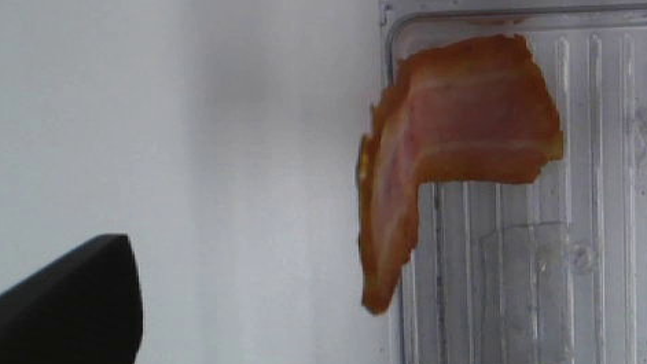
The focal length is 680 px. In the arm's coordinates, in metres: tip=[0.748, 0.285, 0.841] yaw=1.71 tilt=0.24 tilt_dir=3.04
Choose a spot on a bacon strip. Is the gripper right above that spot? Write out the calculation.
Bacon strip: pixel (458, 122)
Going straight down, the gripper lands at: (402, 233)
Offset right in the picture ≈ 0.024 m
Offset up in the picture ≈ 0.011 m
Picture right, in the arm's axes = (cos(yaw), sin(yaw)) = (cos(1.71), sin(1.71)) = (-0.139, 0.990)
Picture up, in the arm's axes = (-sin(yaw), cos(yaw)) = (-0.990, -0.139)
Move = offset right × picture right + offset up × picture up = 0.024 × (-0.139, 0.990) + 0.011 × (-0.990, -0.139) = (-0.014, 0.022) m
New position = tip + move = (0.748, 0.285) + (-0.014, 0.022) = (0.734, 0.307) m
Distance to move = √((-0.014)² + 0.022²) = 0.026 m
Lined up (within 0.02 m)? 0.026 ≥ 0.02, so no
